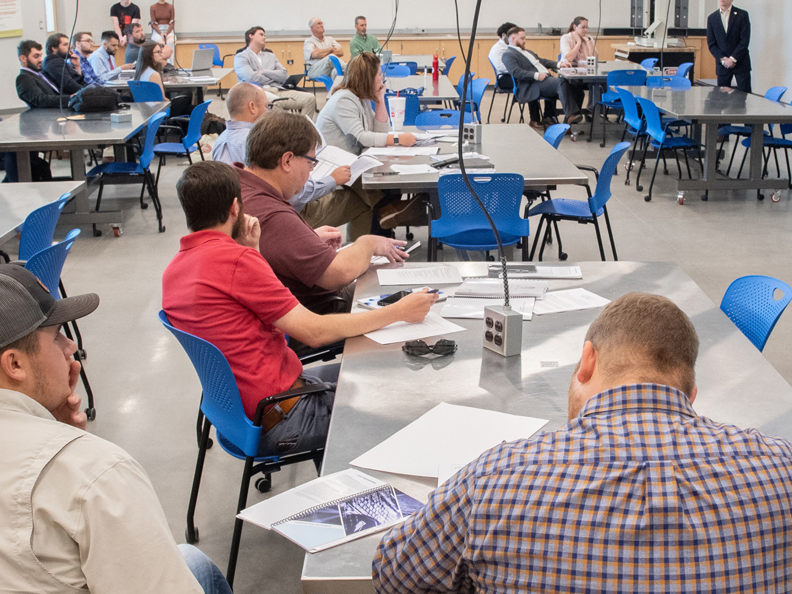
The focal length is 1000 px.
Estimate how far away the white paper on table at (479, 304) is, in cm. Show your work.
Edges: (441, 308), (533, 308)
Real size ~ 28.5 cm
Apparent size = 533 - 441 = 92 px
Depth = focal length * real size / apparent size = 1000 * 28.5 / 92 = 309.8 cm
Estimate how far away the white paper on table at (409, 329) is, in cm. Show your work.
Edges: (365, 336), (464, 328)
Real size ~ 29.2 cm
Apparent size = sqrt((464 - 365)**2 + (336 - 328)**2) = 99 px
Depth = focal length * real size / apparent size = 1000 * 29.2 / 99 = 294.9 cm
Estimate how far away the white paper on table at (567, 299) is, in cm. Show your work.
Edges: (534, 309), (610, 300)
Real size ~ 24.3 cm
Apparent size = sqrt((610 - 534)**2 + (309 - 300)**2) = 77 px
Depth = focal length * real size / apparent size = 1000 * 24.3 / 77 = 315.6 cm
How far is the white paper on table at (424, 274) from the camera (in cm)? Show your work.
Edges: (377, 274), (460, 275)
Real size ~ 28.7 cm
Apparent size = sqrt((460 - 377)**2 + (275 - 274)**2) = 83 px
Depth = focal length * real size / apparent size = 1000 * 28.7 / 83 = 345.8 cm
